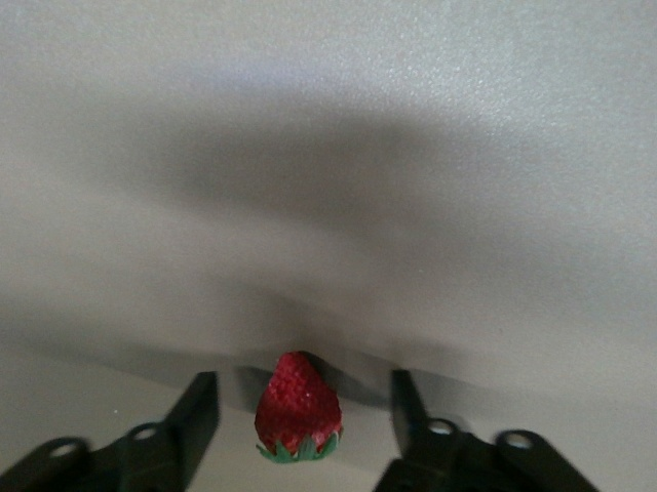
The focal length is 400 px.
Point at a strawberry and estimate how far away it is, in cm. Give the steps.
Pixel: (298, 414)
Edge pixels: (291, 353), (302, 459)
Apparent size = √((302 - 291)² + (459 - 353)²) = 107 px
True size ≈ 3.7 cm
Distance = focal length · true size / apparent size = 400 · 3.7 / 107 = 13.8 cm
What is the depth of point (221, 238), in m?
0.141
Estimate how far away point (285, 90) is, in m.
0.122
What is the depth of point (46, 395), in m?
0.175
